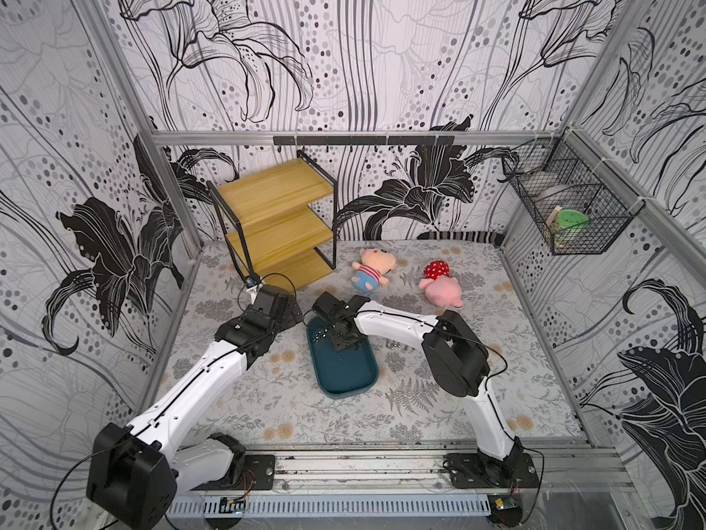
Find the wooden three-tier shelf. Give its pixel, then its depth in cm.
(279, 221), 106.5 cm
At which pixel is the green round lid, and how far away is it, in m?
(568, 217), 0.813 m
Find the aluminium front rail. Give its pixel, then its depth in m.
(298, 469), 0.765 m
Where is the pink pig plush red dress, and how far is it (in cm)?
(445, 290), 100.2 cm
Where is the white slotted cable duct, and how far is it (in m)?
(181, 505), 0.720 m
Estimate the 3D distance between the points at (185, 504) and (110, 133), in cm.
88.7
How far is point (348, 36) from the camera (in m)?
0.764
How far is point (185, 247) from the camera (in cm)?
120.3
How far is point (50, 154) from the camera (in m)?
0.621
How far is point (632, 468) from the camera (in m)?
0.733
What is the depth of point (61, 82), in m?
0.647
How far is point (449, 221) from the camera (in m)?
1.214
